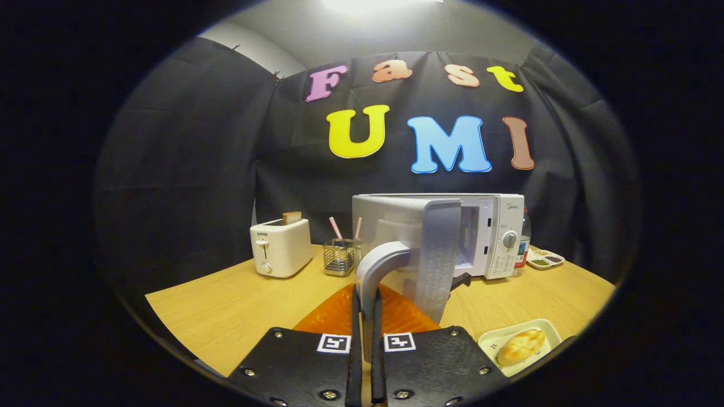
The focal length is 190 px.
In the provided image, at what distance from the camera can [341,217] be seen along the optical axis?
0.828 metres

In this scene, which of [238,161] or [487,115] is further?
[238,161]

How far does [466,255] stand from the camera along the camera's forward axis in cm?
42.9

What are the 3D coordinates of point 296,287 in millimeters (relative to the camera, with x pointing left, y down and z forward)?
(160, 232, 390)

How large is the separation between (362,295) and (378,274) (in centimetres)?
2.0

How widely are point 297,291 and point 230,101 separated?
1.052 meters

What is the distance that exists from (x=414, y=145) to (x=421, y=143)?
3.1cm

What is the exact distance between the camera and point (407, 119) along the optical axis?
72.5 cm

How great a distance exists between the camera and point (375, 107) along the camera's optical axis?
2.538 ft

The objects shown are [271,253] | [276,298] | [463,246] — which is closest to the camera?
[276,298]

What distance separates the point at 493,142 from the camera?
1.977 ft

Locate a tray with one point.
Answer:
(491, 341)

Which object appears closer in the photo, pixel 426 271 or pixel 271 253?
pixel 426 271

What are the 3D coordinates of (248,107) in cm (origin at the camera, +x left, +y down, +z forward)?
(64.6, -63.9, 78.0)

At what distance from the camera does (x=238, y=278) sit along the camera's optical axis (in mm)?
394

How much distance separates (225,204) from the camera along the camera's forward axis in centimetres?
70.3

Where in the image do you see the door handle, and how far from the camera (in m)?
(375, 266), 0.111 m

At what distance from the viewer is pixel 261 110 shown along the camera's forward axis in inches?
34.44

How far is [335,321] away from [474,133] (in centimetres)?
83.7
